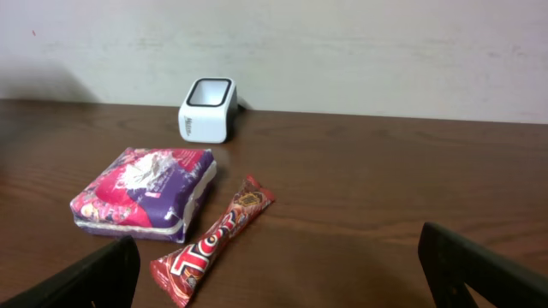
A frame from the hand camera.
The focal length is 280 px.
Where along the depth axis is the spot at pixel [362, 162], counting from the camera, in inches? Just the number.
17
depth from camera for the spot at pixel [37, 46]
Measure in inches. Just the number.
25
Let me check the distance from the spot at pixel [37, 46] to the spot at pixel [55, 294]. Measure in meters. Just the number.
0.82
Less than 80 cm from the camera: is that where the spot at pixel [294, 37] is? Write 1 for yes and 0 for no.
1
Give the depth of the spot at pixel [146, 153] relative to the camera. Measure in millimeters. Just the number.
361
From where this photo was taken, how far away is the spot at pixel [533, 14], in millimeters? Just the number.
442
